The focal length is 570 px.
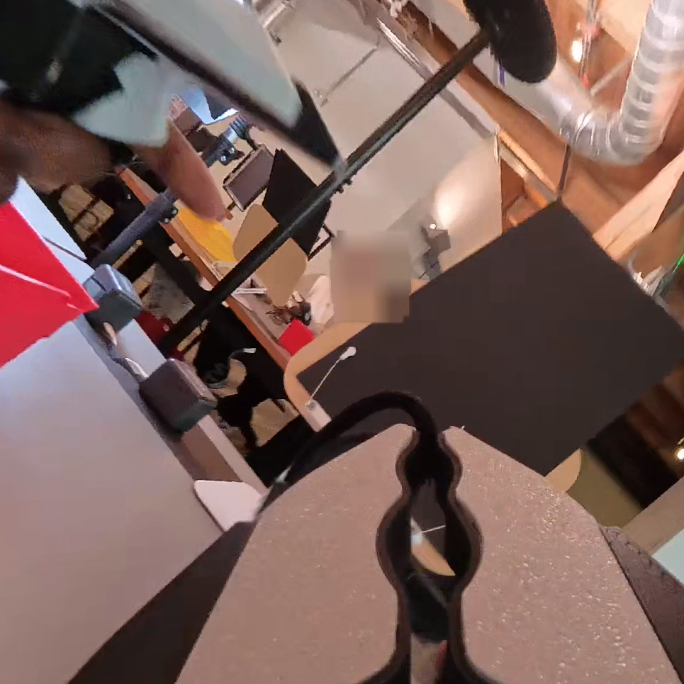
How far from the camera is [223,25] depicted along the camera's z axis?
5.70 inches

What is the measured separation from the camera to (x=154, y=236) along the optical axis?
2537 mm

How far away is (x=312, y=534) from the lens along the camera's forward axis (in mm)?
90

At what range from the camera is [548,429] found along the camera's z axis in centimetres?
65.7

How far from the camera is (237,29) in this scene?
14.6 centimetres

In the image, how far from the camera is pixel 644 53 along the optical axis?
260.9 centimetres

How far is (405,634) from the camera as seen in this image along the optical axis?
0.068 m

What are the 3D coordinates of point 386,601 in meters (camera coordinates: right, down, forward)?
(0.006, 0.037, 0.074)

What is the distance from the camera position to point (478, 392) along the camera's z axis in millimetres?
687

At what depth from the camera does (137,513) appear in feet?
1.748
